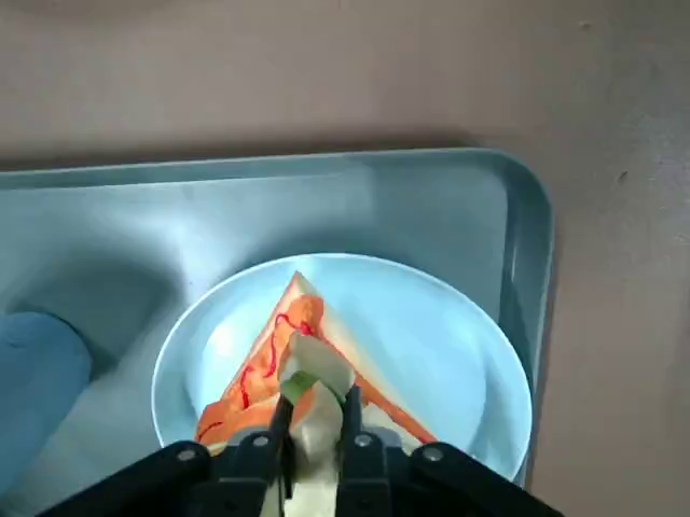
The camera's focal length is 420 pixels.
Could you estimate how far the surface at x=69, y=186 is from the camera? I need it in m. 0.197 meters
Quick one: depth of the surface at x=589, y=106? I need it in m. 0.173 meters
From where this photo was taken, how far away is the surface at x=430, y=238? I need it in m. 0.194 meters
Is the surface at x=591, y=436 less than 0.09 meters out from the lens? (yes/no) no
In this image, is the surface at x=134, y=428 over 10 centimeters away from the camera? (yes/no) yes
